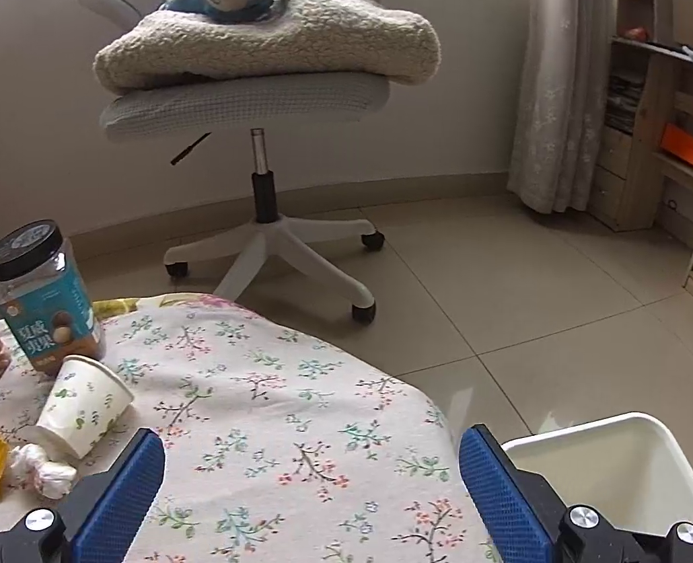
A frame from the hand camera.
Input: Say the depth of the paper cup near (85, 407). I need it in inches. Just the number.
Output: 11.8
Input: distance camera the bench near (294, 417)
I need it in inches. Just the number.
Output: 14.0
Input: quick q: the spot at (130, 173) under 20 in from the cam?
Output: Nope.
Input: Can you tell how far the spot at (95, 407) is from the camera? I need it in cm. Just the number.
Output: 30.6
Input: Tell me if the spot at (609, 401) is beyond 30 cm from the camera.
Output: Yep.
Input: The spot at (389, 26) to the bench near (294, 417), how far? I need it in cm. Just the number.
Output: 55.2
